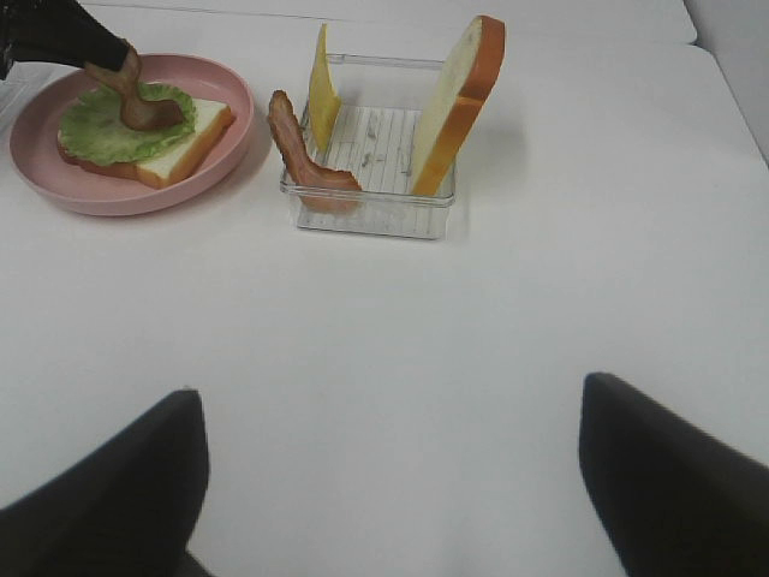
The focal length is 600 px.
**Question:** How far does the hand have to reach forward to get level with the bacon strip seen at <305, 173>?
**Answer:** Around 0.352 metres to go.

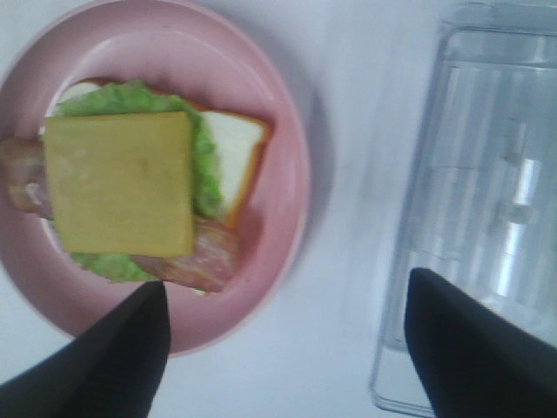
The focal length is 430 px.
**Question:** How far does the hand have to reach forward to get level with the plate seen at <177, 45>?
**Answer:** Around 0.164 metres to go.

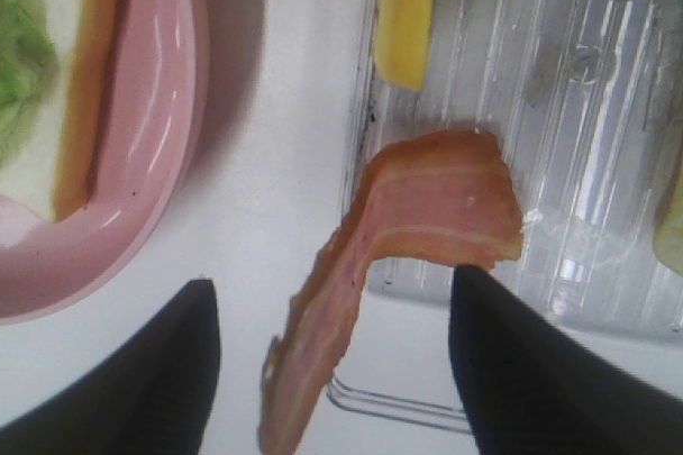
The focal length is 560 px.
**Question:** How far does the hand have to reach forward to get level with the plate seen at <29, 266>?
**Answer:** Around 0.086 metres to go.

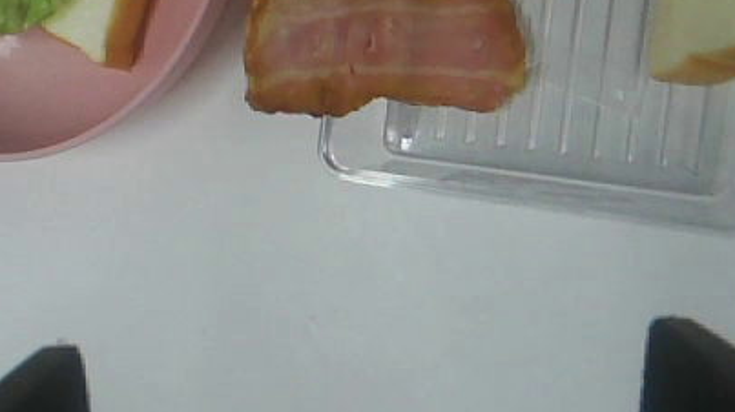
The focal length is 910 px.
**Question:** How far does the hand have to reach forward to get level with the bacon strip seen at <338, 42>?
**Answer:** Around 0.162 metres to go.

